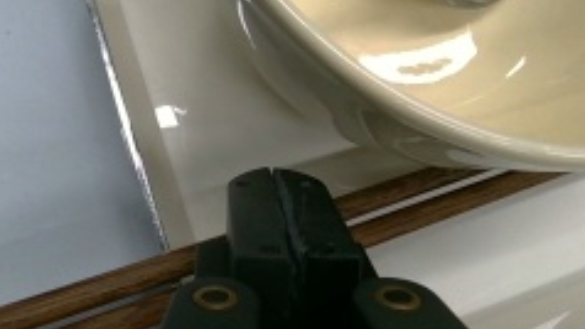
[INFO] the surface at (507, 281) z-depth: 151 mm
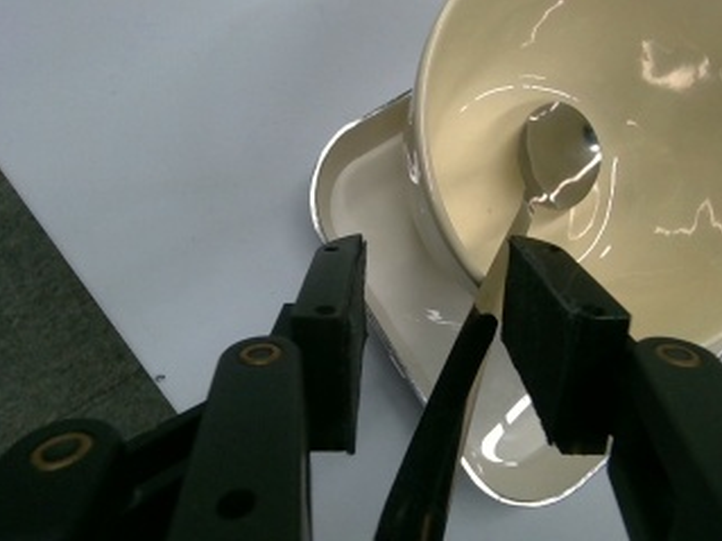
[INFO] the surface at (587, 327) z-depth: 73 mm
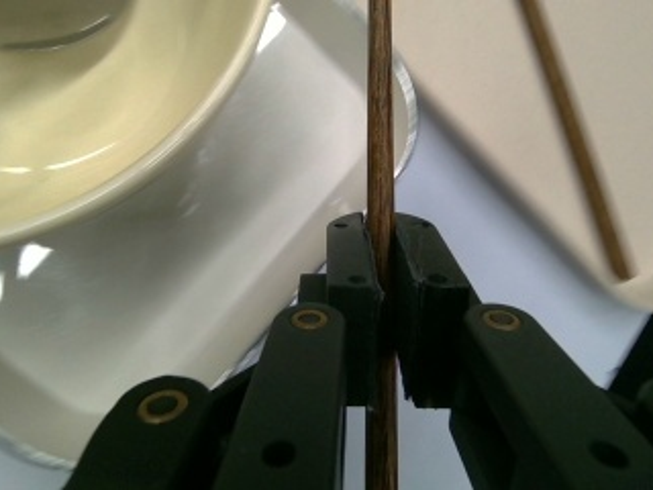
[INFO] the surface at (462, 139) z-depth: 158 mm
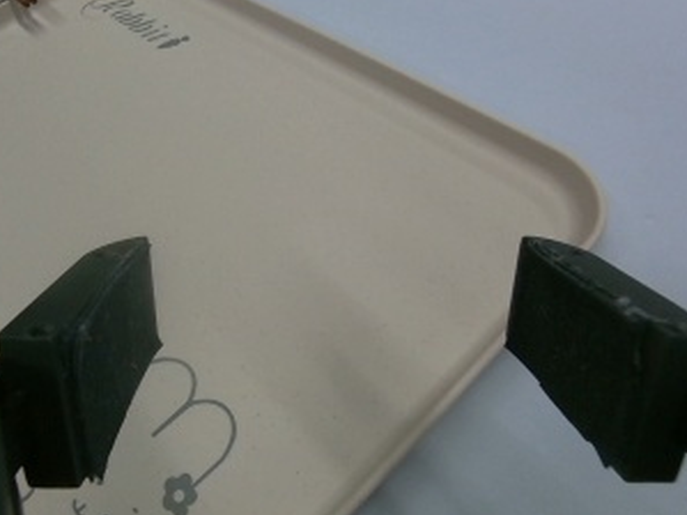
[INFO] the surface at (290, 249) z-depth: 200 mm
